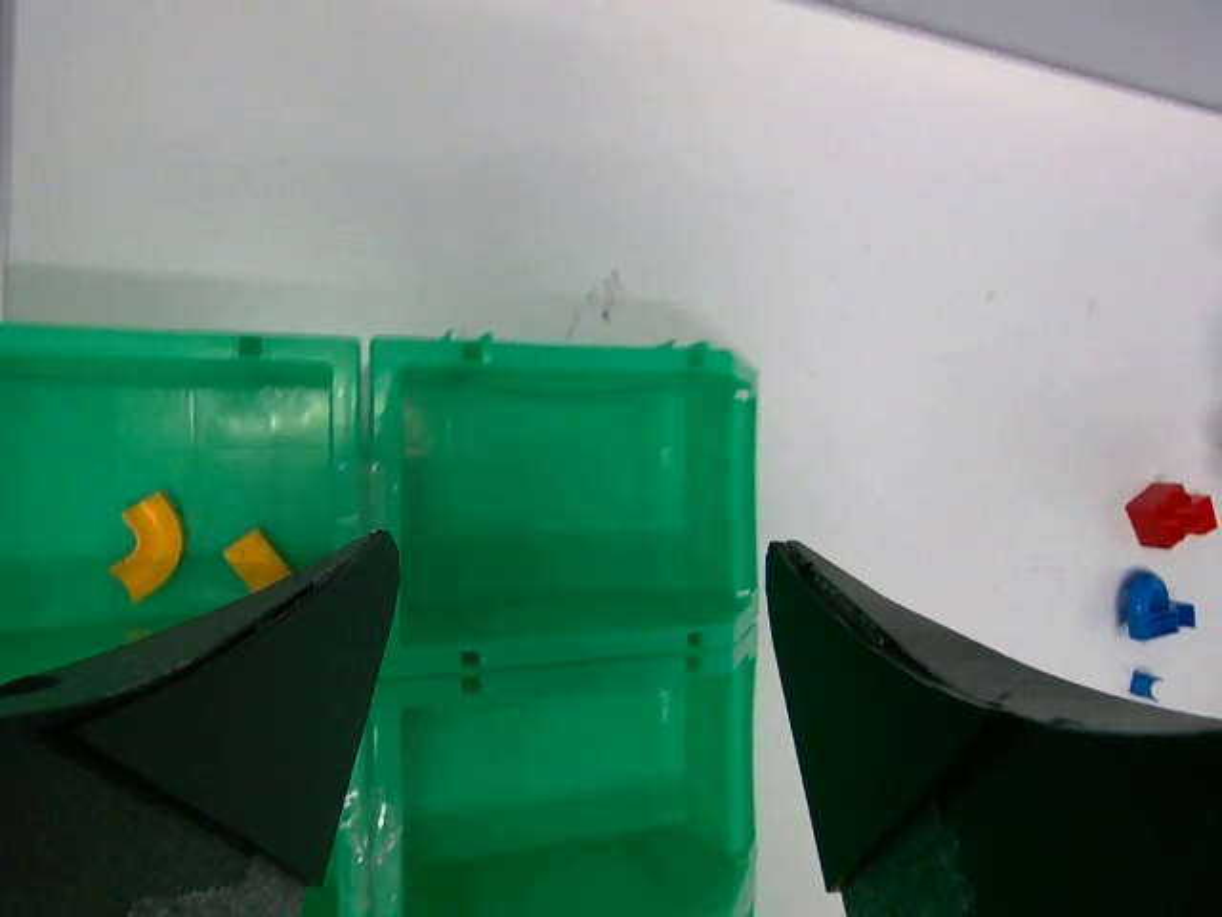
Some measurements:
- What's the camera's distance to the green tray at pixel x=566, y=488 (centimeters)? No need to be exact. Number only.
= 36
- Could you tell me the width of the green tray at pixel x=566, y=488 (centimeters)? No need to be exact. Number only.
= 12
